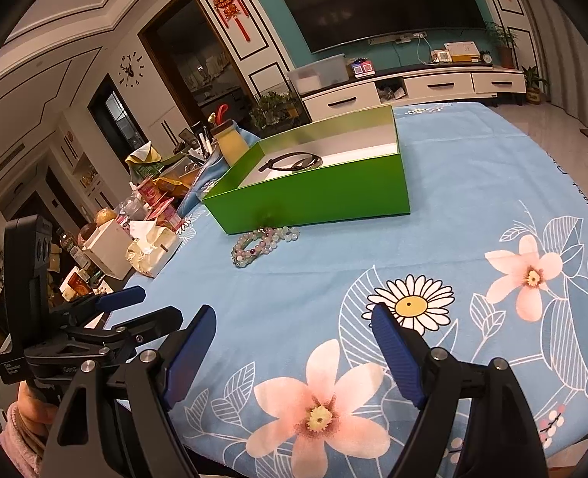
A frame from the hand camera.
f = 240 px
The z-distance from the camera to the point at (x=416, y=253) is 200 mm.
From the viewpoint of this photo, the point at (x=365, y=146) is 392 mm away.
A straight line from the point at (x=365, y=146) to the point at (x=416, y=253) would be 263 mm long.
The range from the camera to the point at (x=208, y=182) is 539 mm.
Of the point at (x=210, y=334) and the point at (x=428, y=274), the one sitting further away is the point at (x=428, y=274).
The front-to-back separation from the point at (x=156, y=319) back to the point at (x=154, y=111) is 2148 mm.
The direct distance between the point at (x=208, y=182) and the point at (x=428, y=274) works out to 511 mm.
